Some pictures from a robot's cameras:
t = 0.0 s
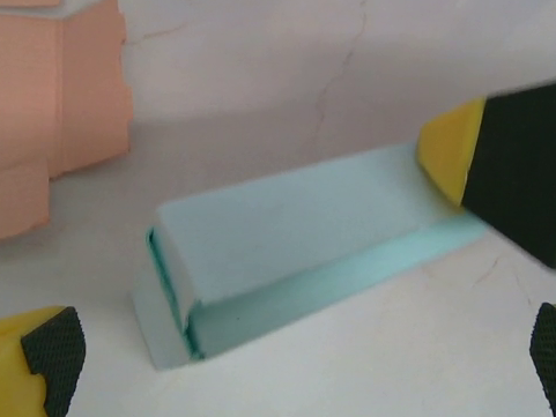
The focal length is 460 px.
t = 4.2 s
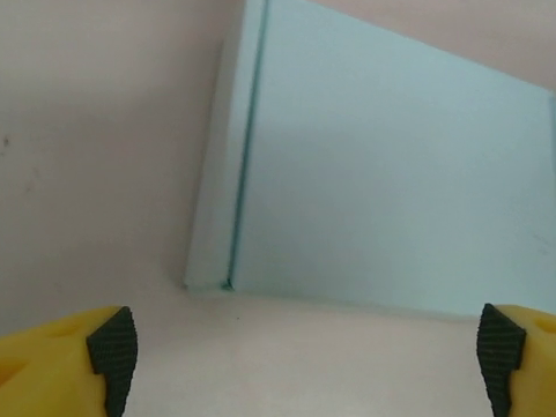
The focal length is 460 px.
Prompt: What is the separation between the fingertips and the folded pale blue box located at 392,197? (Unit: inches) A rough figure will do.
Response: 3 inches

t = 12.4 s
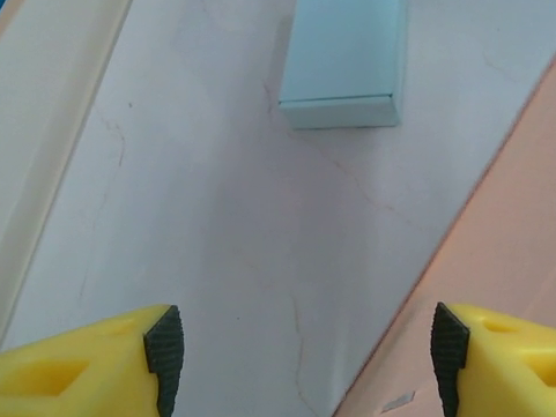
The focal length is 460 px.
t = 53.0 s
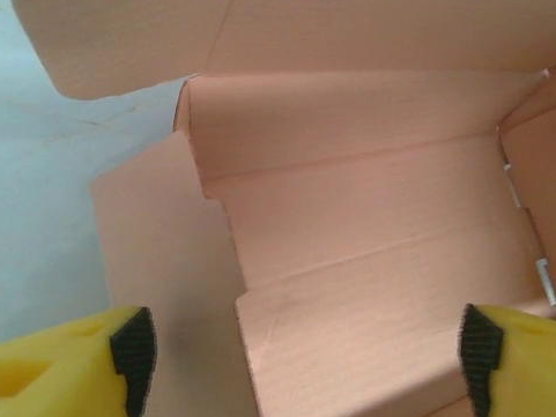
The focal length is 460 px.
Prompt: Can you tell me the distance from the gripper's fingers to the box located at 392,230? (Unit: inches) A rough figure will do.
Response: 4 inches

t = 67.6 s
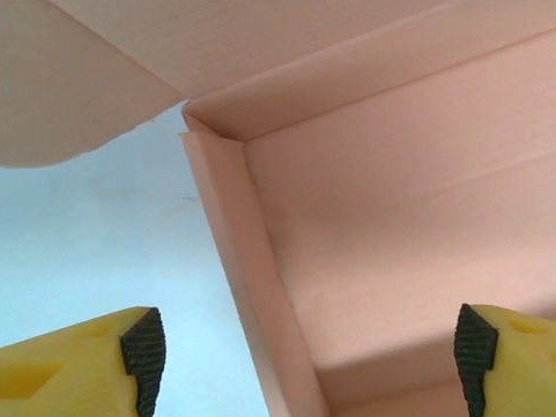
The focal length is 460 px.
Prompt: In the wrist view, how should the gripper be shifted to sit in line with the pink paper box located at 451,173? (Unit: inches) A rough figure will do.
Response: right: 2 inches, then up: 0 inches

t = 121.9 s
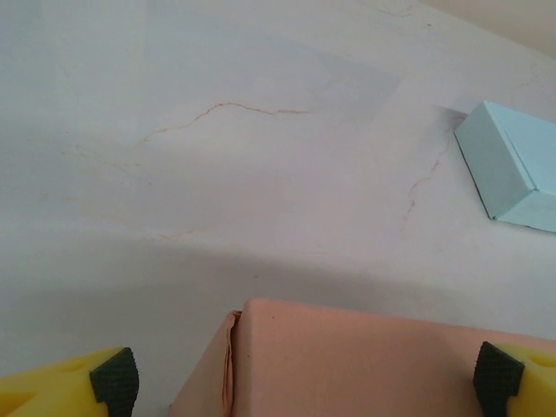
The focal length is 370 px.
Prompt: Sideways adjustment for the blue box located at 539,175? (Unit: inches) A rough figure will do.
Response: right: 7 inches

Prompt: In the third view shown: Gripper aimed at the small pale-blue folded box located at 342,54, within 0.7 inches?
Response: no

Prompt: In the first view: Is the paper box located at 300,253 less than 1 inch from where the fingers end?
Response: no

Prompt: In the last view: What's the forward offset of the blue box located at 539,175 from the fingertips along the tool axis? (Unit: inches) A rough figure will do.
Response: 8 inches

